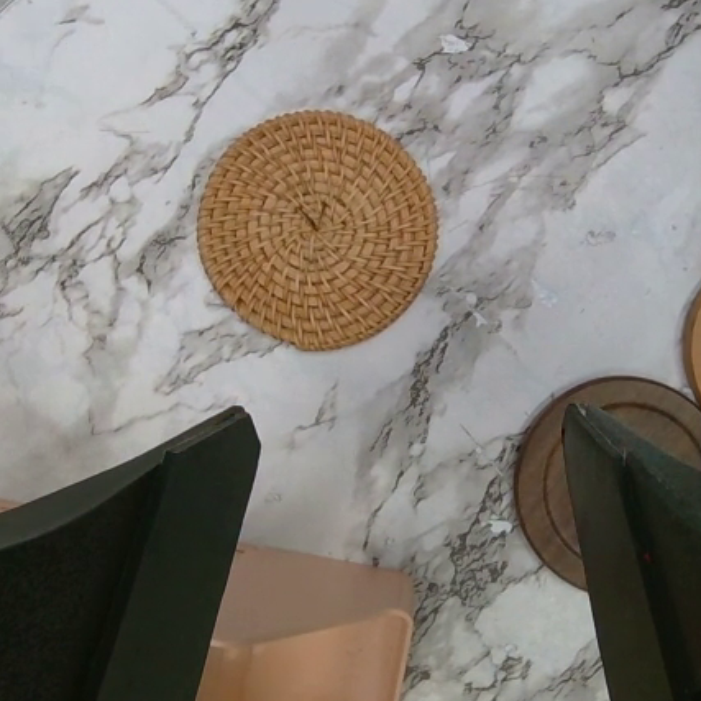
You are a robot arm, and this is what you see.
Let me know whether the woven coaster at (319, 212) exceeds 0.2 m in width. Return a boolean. False
